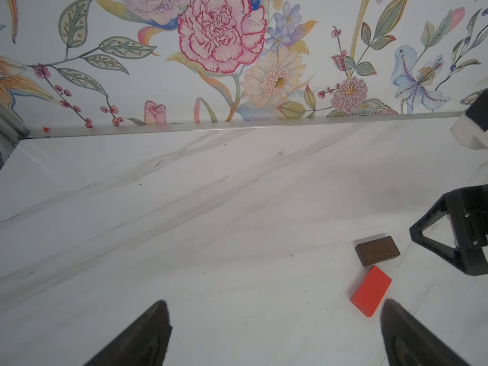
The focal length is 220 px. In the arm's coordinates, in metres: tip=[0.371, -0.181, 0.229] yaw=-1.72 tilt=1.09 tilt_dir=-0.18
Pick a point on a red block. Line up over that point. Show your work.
Red block: pixel (366, 299)
Spot straight below the gripper: (262, 343)
Gap right in the image ~ 0.140 m
Gap up in the image ~ 0.046 m
Image right, in the arm's axes = (cos(yaw), sin(yaw)) = (cos(-1.72), sin(-1.72)) = (-0.149, -0.989)
Image up, in the arm's axes = (-sin(yaw), cos(yaw)) = (0.989, -0.149)
Move = gap right * image right + gap up * image up = 0.140 * (-0.149, -0.989) + 0.046 * (0.989, -0.149) = (0.025, -0.145) m
Goal = tip + move = (0.371, -0.181) + (0.025, -0.145) = (0.396, -0.326) m
Distance to move = sqrt(0.025**2 + (-0.145)**2) = 0.147 m
Lined up before the move (within 0.02 m)? 0.147 >= 0.02, so no
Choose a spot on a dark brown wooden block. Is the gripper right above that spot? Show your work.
Dark brown wooden block: pixel (379, 250)
Spot straight below the gripper: (262, 343)
Gap right in the image ~ 0.177 m
Gap up in the image ~ 0.112 m
Image right, in the arm's axes = (cos(yaw), sin(yaw)) = (cos(-1.72), sin(-1.72)) = (-0.149, -0.989)
Image up, in the arm's axes = (-sin(yaw), cos(yaw)) = (0.989, -0.149)
Move = gap right * image right + gap up * image up = 0.177 * (-0.149, -0.989) + 0.112 * (0.989, -0.149) = (0.084, -0.192) m
Goal = tip + move = (0.371, -0.181) + (0.084, -0.192) = (0.455, -0.373) m
Distance to move = sqrt(0.084**2 + (-0.192)**2) = 0.210 m
Lined up (within 0.02 m)? 0.210 >= 0.02, so no
